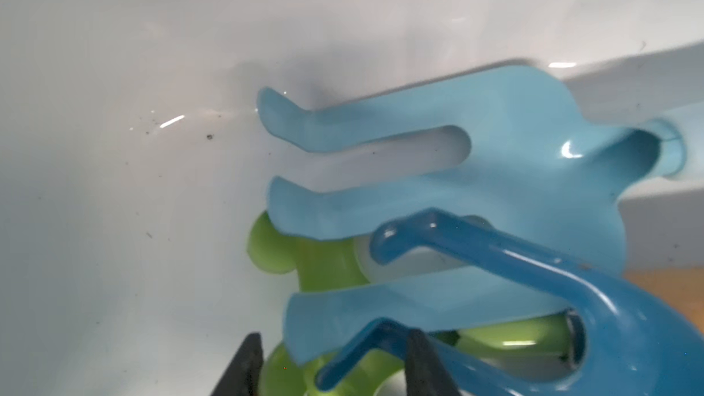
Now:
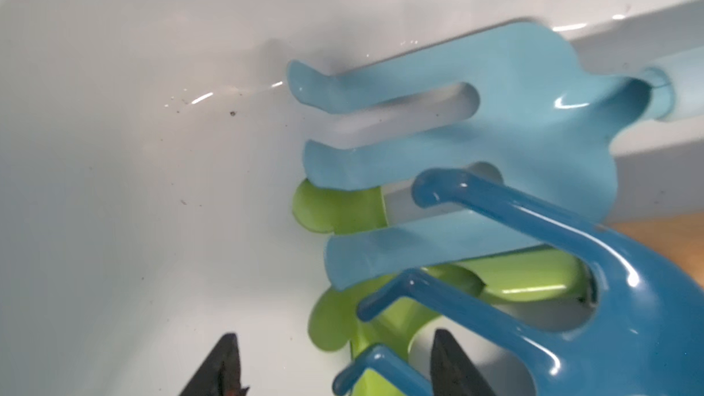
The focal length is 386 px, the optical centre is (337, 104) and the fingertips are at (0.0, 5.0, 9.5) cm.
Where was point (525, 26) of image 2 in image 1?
[519, 69]
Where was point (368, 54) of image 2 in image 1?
[354, 88]
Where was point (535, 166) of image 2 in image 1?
[532, 221]
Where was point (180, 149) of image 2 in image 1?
[145, 180]
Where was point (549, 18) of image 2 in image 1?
[546, 59]
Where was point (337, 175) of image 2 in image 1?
[309, 221]
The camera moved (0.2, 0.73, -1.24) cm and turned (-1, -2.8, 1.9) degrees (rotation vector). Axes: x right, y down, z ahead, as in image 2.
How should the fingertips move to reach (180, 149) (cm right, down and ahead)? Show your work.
Same point in image 1: (145, 180)
Lens distortion: small
Corrected for the turn = (145, 180) rotated by (1, 2.8, -1.9) degrees = (171, 177)
Parallax in y = 177 - 149 = 28 px
Pixels from centre = 177 - 104 = 73 px
Depth = (focal length × move down - pixels from centre × move ahead) / parallax = (386 × 0.73 - 73 × (-1.24)) / 28 = (281.78 - (-90.52)) / 28 = 372.3 / 28 = 13.3 cm
Right of the camera ≈ -5.4 cm
Down from the camera ≈ 1.4 cm
From the fingertips = (right, down, depth) - fingertips = (-5.4, 1.4, 13.3) - (0.0, 5.0, 9.5) = (-5.4, -3.6, 3.8) cm
Would the fingertips close on that exact spot? no
